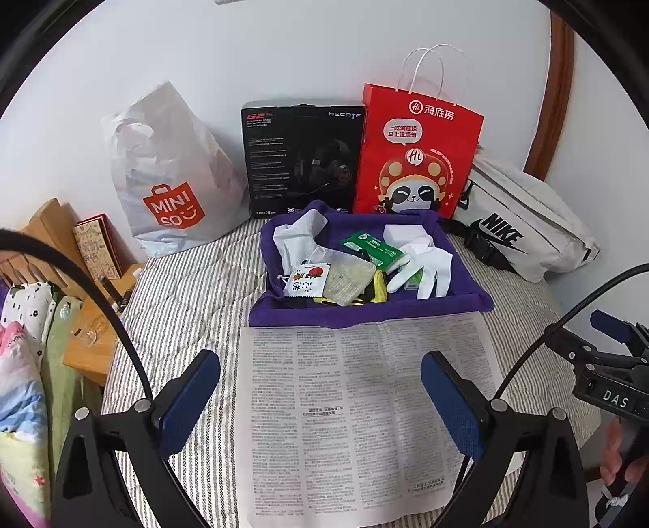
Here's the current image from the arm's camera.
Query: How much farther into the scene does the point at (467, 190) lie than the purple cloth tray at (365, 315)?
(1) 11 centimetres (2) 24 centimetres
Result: 1
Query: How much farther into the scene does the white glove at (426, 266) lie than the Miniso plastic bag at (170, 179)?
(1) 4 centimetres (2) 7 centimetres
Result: 2
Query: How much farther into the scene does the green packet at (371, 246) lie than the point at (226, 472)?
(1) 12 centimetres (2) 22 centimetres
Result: 2
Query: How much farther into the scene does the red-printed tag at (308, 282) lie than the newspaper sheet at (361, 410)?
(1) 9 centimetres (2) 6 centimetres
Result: 1
